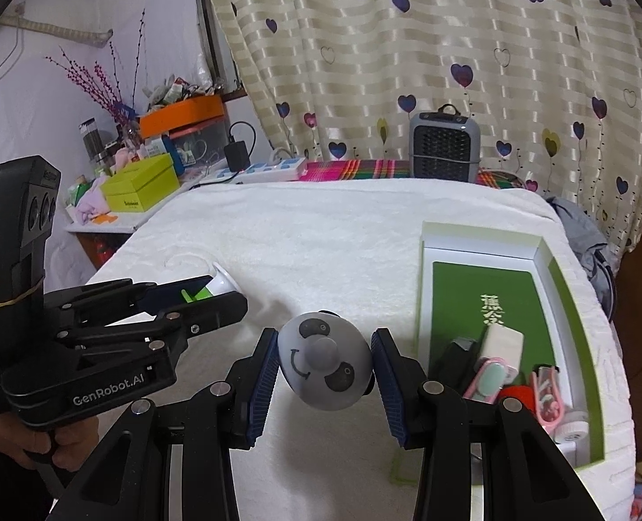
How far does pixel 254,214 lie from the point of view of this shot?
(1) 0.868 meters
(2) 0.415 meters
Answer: 2
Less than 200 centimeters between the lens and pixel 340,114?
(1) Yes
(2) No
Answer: 1
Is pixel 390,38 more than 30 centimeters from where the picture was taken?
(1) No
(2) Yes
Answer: 2
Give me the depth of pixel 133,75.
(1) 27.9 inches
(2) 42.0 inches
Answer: 1
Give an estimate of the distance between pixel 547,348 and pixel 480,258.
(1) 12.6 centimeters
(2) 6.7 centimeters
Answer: 1
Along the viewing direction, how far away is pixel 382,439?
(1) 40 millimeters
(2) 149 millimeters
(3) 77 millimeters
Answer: 2
